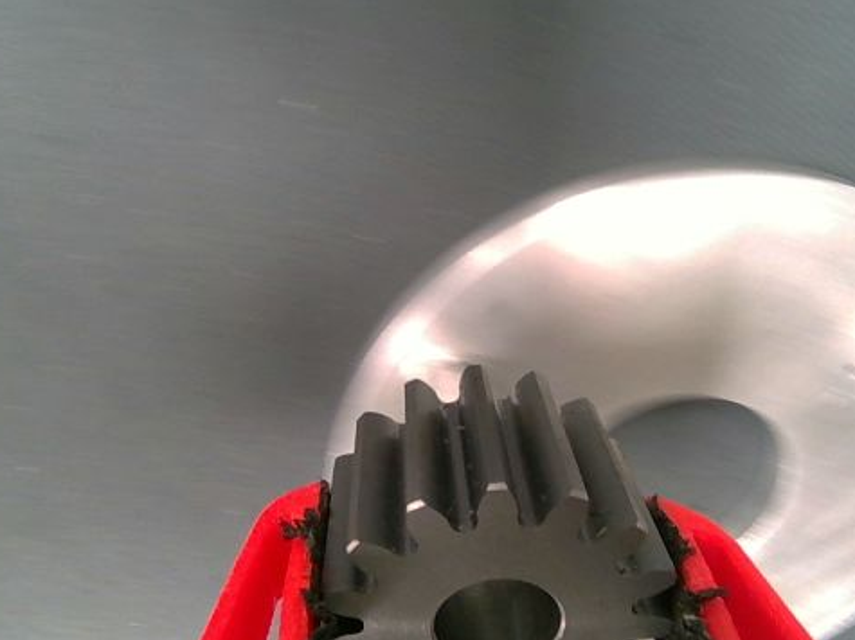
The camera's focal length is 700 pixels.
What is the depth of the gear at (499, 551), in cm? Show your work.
True size ≈ 4.0 cm
Edge pixels: (329, 535), (671, 568)
Size in pixels = √((671 - 329)² + (568 - 535)²) = 344 px
Distance = focal length · true size / size in pixels = 700 · 4.0 / 344 = 8.1 cm
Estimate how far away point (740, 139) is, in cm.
11.9
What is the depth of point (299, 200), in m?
0.12
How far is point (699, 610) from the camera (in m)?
0.08
